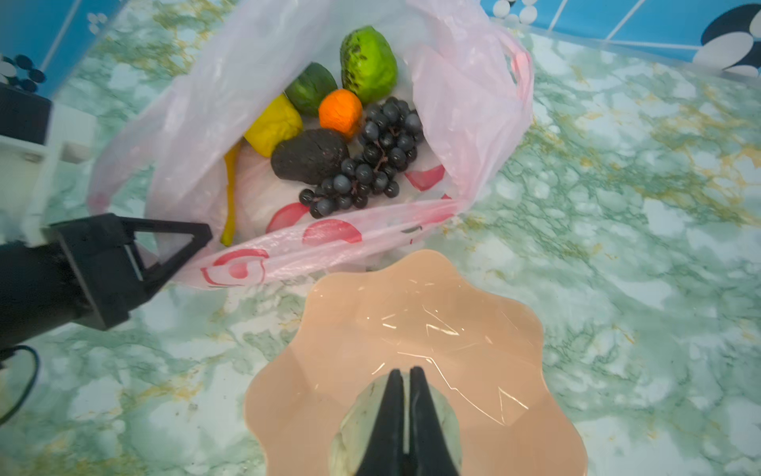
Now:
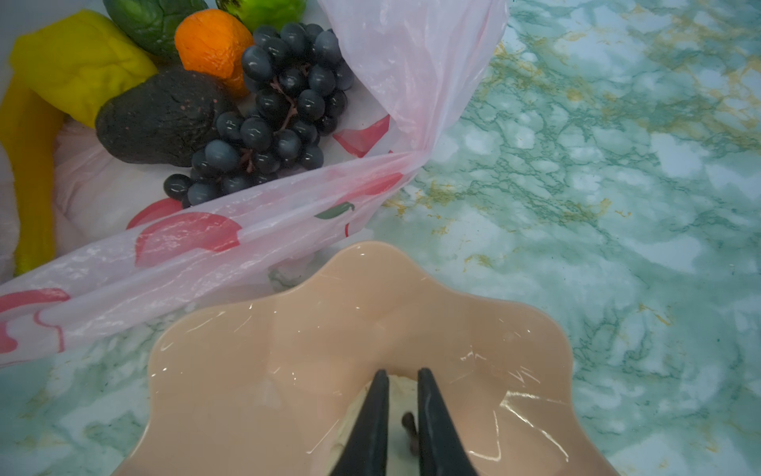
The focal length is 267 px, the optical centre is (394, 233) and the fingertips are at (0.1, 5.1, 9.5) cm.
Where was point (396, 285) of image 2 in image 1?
[439, 278]
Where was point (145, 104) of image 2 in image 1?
[303, 149]
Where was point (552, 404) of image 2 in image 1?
[527, 367]
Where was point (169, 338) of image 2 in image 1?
[317, 284]
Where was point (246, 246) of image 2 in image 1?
[362, 242]
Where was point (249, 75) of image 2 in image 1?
[363, 136]
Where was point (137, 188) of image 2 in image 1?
[280, 193]
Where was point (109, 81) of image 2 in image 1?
[280, 130]
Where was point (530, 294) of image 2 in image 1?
[530, 302]
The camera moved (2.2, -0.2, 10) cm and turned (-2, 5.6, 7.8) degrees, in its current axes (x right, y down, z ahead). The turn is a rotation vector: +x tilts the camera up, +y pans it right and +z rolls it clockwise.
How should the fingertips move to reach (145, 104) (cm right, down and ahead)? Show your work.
Match in image 1: (303, 149)
Lens distortion: small
Corrected for the turn = (303, 149) rotated by (2, -5.6, -7.8) degrees = (260, 151)
Disparity in x = 260 − 145 = 115 px
Pixels from centre = 260 − 394 = -134 px
Depth = (focal length × move right − pixels from centre × move ahead) ÷ disparity = (267 × 2.2 − (-134) × 10) ÷ 115 = (587.4 − (-1340)) ÷ 115 = 1927.4 ÷ 115 = 16.8 cm
Right of the camera ≈ -15.9 cm
Down from the camera ≈ -7.6 cm
From the fingertips = (right, down, depth) − fingertips = (-15.9, -7.6, 16.8) − (0.1, 5.1, 9.5) = (-16.0, -12.7, 7.3) cm
Between the fingers? no
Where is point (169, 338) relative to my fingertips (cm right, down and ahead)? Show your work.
Match in image 1: (317, 284)
Lens distortion: small
Corrected for the turn = (317, 284) rotated by (2, -5.6, -7.8) degrees = (296, 288)
Disparity in x = 296 − 169 = 127 px
Pixels from centre = 296 − 394 = -98 px
Depth = (focal length × move right − pixels from centre × move ahead) ÷ disparity = (267 × 2.2 − (-98) × 10) ÷ 127 = (587.4 − (-980)) ÷ 127 = 1567.4 ÷ 127 = 12.3 cm
Right of the camera ≈ -10.5 cm
Down from the camera ≈ 4.6 cm
From the fingertips = (right, down, depth) − fingertips = (-10.5, 4.6, 12.3) − (0.1, 5.1, 9.5) = (-10.6, -0.5, 2.8) cm
Between the fingers? no
